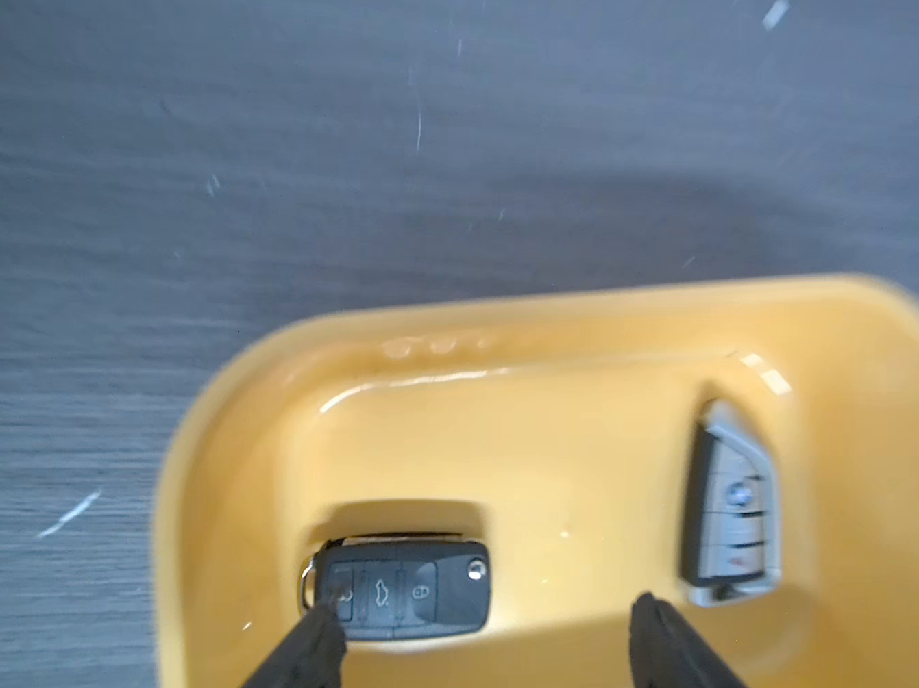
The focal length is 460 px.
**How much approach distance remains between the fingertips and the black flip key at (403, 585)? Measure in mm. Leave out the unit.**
49

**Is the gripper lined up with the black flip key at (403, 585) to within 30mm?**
Nope

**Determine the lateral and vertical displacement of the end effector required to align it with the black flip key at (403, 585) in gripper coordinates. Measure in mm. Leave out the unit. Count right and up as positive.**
[-27, -47]

